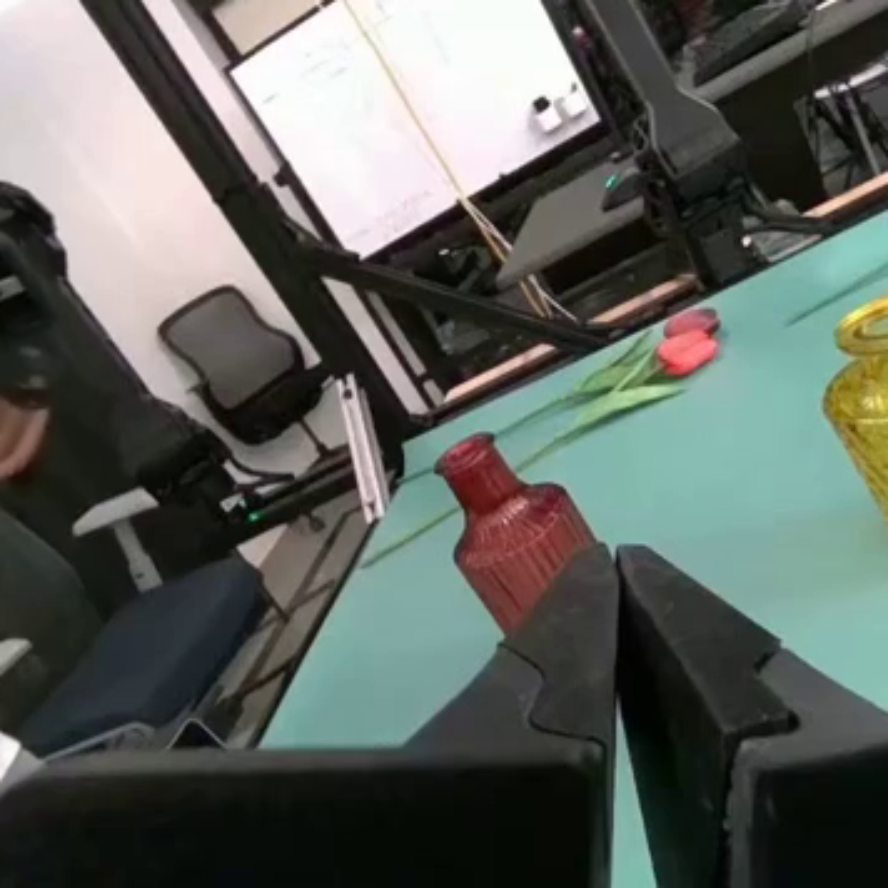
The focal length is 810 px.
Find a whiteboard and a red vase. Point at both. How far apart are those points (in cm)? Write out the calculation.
Whiteboard: at (470, 41), depth ≈ 305.3 cm
Red vase: at (525, 535), depth ≈ 33.7 cm
Offset in the image plane ≈ 156.9 cm
Depth offset = 305.3 - 33.7 = 271.6 cm
Distance = √(offset in the image plane² + depth offset²) = √(156.9² + 271.6²) = 313.7 cm
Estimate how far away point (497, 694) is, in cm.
6.5
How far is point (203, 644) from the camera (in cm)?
164.4
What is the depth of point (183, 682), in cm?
157.4
